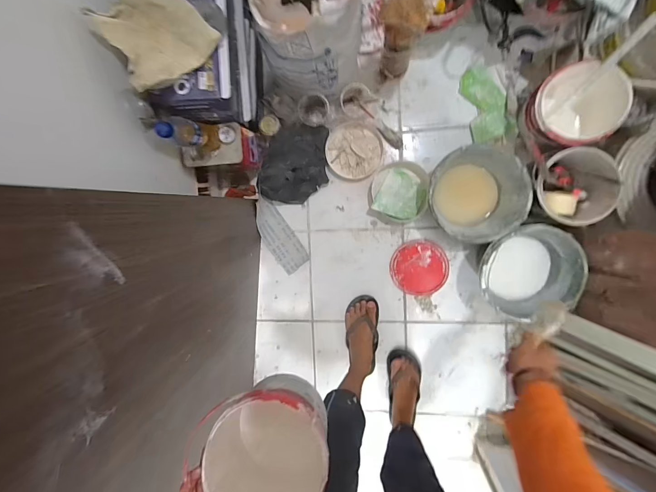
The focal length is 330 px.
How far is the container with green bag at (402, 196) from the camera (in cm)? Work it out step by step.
Opposite edges: (398, 161), (398, 223)
True span ≈ 18.9 cm
Apparent span = 223 - 161 = 62 px
Distance = focal length × true span / apparent span = 330 × 18.9 / 62 = 100.6 cm
